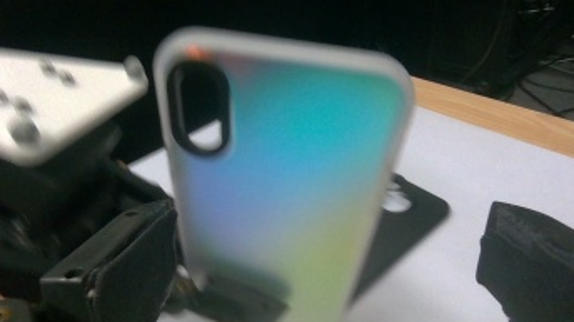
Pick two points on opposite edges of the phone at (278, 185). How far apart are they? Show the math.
Real size ≈ 6.9 cm
Endpoints: (171, 170), (380, 200)
Size in pixels = √((380 - 171)² + (200 - 170)²) = 211 px
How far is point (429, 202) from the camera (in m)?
0.34
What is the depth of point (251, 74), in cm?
9.4
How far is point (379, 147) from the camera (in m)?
0.10
